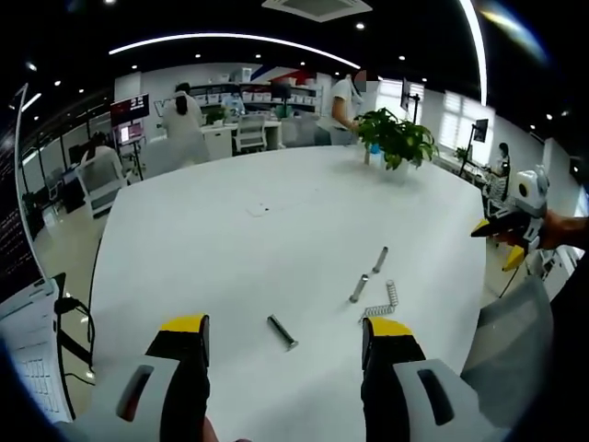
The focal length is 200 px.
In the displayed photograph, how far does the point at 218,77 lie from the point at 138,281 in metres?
5.919

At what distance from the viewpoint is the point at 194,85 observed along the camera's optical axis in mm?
3723

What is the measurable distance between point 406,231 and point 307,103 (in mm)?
5934

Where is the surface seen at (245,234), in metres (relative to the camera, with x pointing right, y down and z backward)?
(-0.100, 0.010, -0.435)

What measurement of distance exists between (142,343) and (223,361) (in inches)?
5.43

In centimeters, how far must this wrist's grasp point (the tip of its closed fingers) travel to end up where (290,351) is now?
15.3

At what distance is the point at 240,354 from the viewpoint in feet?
0.710

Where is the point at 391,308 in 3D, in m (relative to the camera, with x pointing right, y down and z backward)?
(0.174, 0.135, -0.279)

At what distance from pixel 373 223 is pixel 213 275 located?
1.365ft

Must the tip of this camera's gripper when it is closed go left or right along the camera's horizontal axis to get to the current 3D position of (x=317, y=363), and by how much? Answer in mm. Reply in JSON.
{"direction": "right", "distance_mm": 33}

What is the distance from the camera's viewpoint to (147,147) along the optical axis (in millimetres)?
818

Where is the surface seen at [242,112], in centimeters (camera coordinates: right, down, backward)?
(-104.6, -261.3, -369.6)

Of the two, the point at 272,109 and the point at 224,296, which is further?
the point at 272,109

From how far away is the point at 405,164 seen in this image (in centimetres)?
74.1

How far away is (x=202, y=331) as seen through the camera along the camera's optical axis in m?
0.080

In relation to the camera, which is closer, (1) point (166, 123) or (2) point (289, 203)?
(2) point (289, 203)

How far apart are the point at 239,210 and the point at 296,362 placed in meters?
0.408

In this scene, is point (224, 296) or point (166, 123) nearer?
point (224, 296)

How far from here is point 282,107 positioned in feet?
11.796

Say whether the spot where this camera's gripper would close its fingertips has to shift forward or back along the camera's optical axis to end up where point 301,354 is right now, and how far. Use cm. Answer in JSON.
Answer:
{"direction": "forward", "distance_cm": 10.7}

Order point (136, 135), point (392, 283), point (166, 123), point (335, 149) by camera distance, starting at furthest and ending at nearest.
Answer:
point (136, 135)
point (166, 123)
point (335, 149)
point (392, 283)

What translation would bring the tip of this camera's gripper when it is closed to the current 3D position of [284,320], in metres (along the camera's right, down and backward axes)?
(-0.010, 0.076, -0.151)

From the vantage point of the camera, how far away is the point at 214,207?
0.530m

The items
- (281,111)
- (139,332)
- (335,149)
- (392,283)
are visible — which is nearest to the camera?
(139,332)

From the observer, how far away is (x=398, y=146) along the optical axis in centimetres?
67.8

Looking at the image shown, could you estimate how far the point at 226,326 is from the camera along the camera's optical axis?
0.250 meters

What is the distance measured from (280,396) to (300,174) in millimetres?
742
